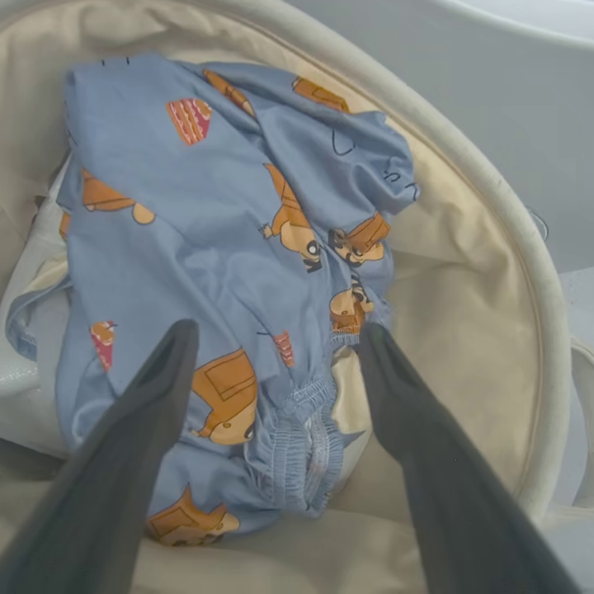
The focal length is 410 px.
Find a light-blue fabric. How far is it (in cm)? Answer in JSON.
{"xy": [191, 265], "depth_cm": 16.1}
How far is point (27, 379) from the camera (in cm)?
18.6
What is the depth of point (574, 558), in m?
0.441
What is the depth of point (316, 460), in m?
0.212
